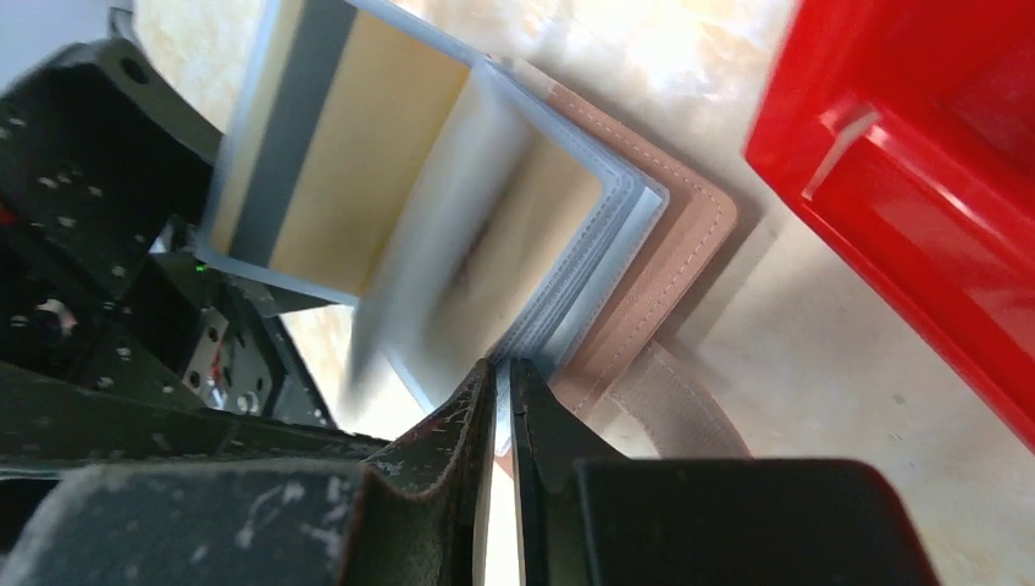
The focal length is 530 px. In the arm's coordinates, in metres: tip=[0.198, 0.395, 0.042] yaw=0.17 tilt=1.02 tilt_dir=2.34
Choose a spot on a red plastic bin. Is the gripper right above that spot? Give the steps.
Red plastic bin: at (892, 141)
Where the gripper would land: (503, 369)
Offset right in the image ≈ 0.090 m
Offset up in the image ≈ 0.047 m
Image right, in the arm's axes = (cos(yaw), sin(yaw)) = (cos(0.17), sin(0.17)) = (0.986, 0.169)
Image up, in the arm's axes = (-sin(yaw), cos(yaw)) = (-0.169, 0.986)
Move = offset right × image right + offset up × image up = 0.090 × (0.986, 0.169) + 0.047 × (-0.169, 0.986) = (0.081, 0.062) m
New position = tip + move = (0.198, 0.395) + (0.081, 0.062) = (0.279, 0.457) m
Length of the move = √(0.081² + 0.062²) = 0.102 m
Lined up (within 0.02 m)? 0.102 ≥ 0.02, so no
